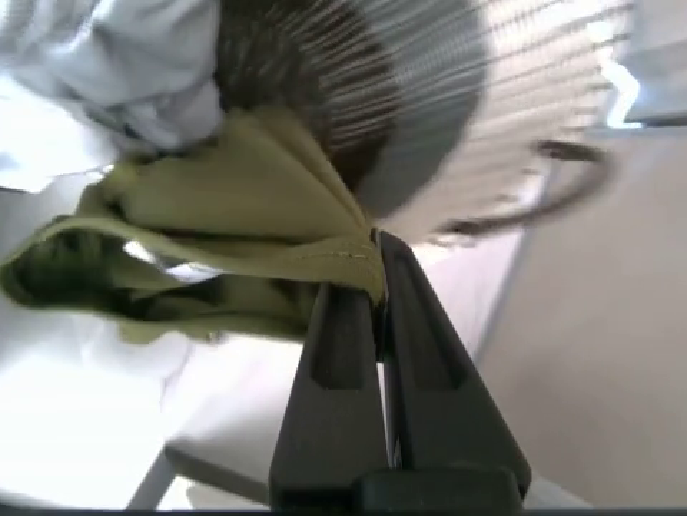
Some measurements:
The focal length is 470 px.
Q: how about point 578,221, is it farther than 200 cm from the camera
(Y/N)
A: N
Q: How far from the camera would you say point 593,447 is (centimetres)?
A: The depth is 82.0 cm.
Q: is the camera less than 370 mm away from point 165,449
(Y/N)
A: N
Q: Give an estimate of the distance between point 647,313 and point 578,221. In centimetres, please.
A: Roughly 24.9 cm in a straight line.
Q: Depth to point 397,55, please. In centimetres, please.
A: 63.2 cm.
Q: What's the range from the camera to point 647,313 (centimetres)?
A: Depth: 86.5 cm.
